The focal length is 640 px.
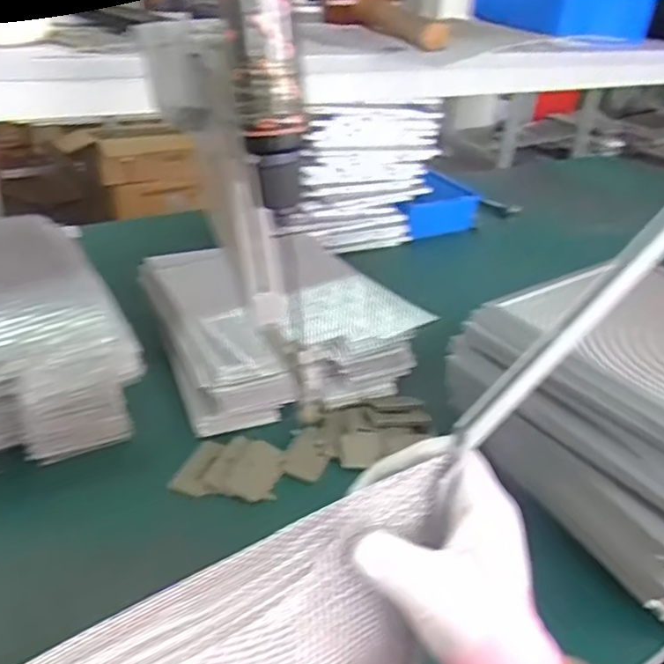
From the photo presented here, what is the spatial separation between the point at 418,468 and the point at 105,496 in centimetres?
51.3

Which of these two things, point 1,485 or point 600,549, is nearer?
point 600,549

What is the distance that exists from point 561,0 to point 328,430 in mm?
666

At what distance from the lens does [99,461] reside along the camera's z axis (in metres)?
0.761

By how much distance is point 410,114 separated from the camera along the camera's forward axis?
1165mm

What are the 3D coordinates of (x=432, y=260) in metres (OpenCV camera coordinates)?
(0.242, -0.172, 1.539)

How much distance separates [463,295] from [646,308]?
2.295ft

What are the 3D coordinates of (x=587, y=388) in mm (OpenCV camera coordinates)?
(244, 54, 610)

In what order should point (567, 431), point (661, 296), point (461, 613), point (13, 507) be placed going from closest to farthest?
1. point (461, 613)
2. point (567, 431)
3. point (13, 507)
4. point (661, 296)

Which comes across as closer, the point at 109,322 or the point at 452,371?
the point at 109,322

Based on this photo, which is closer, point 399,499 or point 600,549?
point 399,499

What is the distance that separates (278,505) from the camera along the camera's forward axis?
0.735 metres

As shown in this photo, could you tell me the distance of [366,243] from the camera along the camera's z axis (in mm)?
1325

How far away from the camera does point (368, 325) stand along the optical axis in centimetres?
85.6

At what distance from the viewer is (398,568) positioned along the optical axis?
11.92 inches

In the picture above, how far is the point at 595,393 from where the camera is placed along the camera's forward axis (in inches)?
23.76

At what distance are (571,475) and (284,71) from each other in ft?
1.647

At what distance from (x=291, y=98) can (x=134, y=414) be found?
601 millimetres

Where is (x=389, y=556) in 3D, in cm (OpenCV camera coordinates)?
(2.7, 10.5, 30.2)

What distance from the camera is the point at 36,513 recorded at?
70.9 cm

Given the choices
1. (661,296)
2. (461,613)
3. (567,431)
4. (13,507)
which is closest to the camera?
(461,613)

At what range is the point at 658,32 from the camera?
3.564 feet

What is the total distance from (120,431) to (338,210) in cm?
59.8
